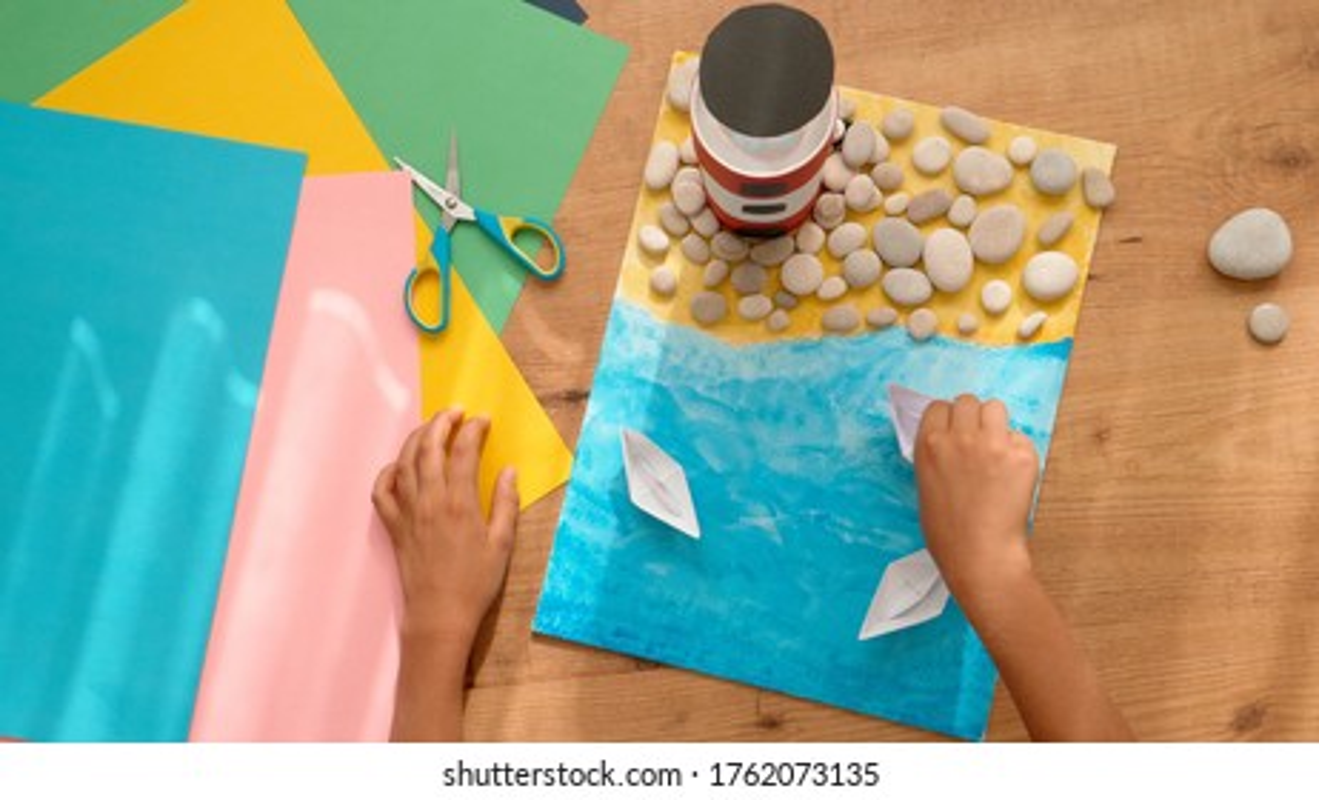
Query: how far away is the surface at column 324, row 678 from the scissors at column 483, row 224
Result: 31cm
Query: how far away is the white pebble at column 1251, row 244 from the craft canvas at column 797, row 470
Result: 32cm
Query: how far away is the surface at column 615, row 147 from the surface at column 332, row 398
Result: 25cm
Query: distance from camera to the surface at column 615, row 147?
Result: 128cm from the camera.
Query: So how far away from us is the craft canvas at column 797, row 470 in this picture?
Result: 125cm from the camera.
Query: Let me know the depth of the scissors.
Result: It's 127cm away.
